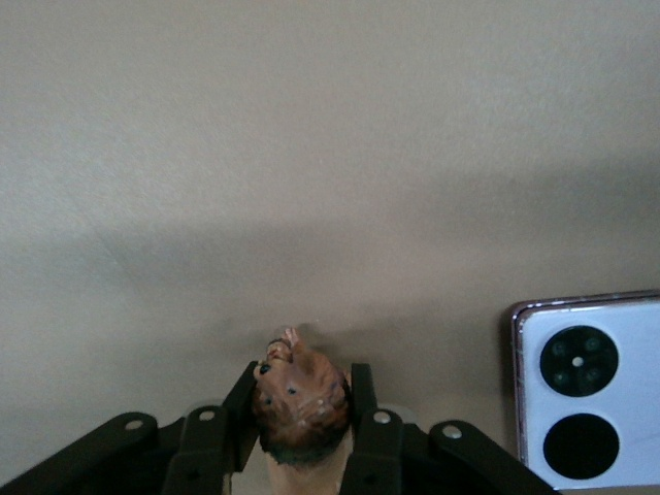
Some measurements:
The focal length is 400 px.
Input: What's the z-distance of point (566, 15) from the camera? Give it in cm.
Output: 15.8 centimetres
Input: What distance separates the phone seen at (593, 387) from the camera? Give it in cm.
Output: 15.9 centimetres
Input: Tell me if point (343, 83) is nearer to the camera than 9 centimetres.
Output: No
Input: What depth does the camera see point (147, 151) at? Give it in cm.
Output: 18.1 centimetres
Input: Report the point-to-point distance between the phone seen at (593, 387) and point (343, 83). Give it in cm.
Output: 16.1 centimetres
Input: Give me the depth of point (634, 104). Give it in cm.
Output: 16.0 centimetres
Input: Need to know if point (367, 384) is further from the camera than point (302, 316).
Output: No
